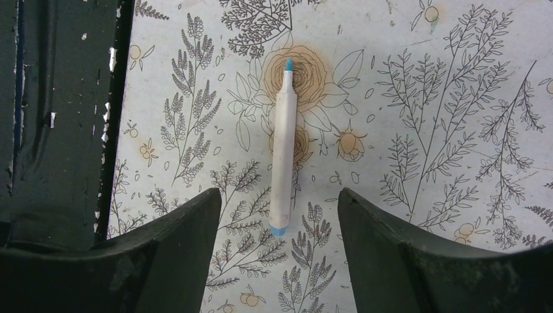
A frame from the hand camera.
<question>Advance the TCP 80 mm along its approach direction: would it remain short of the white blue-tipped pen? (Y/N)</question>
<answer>N</answer>
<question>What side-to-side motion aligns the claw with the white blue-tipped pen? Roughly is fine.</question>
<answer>Around 3 mm to the right.</answer>
